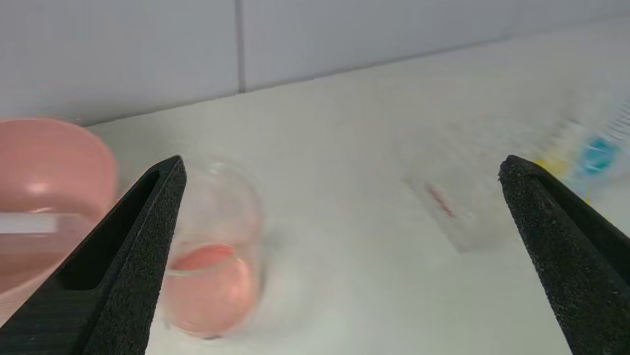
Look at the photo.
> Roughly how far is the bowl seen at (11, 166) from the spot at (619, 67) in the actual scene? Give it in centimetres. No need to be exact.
73 cm
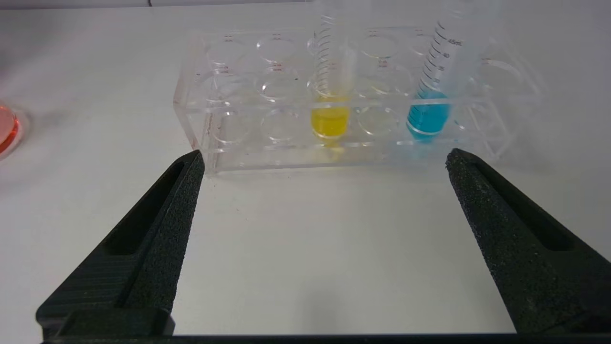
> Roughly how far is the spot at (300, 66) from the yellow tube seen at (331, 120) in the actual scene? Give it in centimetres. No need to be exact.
12 cm
